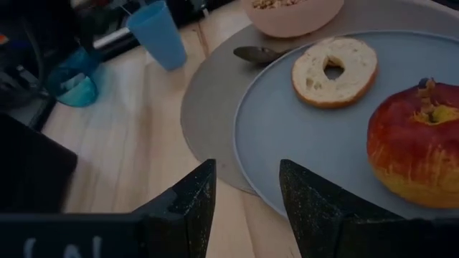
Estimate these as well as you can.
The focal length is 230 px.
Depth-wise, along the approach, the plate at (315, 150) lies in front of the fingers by 120 mm.
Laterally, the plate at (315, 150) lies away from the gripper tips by 76 mm right.
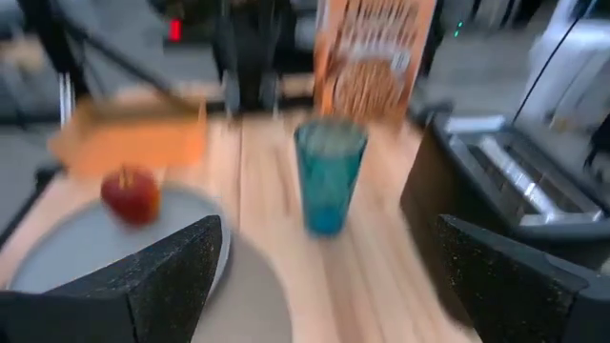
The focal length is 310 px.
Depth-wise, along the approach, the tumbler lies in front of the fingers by 258 mm.
